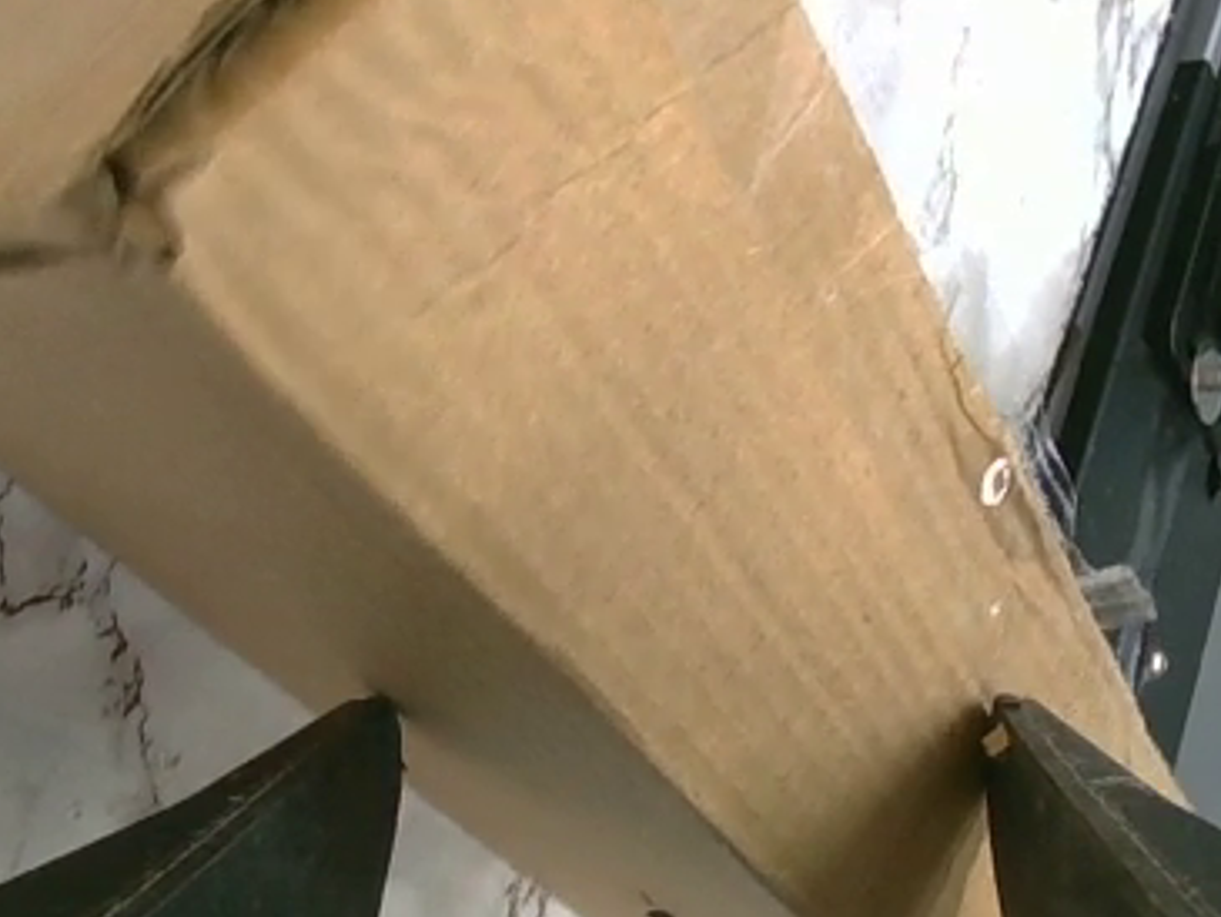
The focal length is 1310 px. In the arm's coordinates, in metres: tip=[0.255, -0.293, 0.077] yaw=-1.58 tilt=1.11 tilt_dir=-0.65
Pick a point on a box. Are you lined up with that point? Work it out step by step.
Box: pixel (383, 222)
Where the gripper would land, going straight down: (682, 730)
Gap right in the picture ≈ -0.061 m
Gap up in the picture ≈ 0.044 m
Picture right, in the arm's axes = (cos(yaw), sin(yaw)) = (cos(-1.58), sin(-1.58)) = (-0.009, -1.000)
Picture up, in the arm's axes = (-sin(yaw), cos(yaw)) = (1.000, -0.009)
Move = gap right × picture right + gap up × picture up = -0.061 × (-0.009, -1.000) + 0.044 × (1.000, -0.009) = (0.045, 0.061) m
Goal = tip + move = (0.255, -0.293) + (0.045, 0.061) = (0.300, -0.232) m
Length of the move = √(0.045² + 0.061²) = 0.076 m
Lined up (within 0.02 m)? 0.076 ≥ 0.02, so no
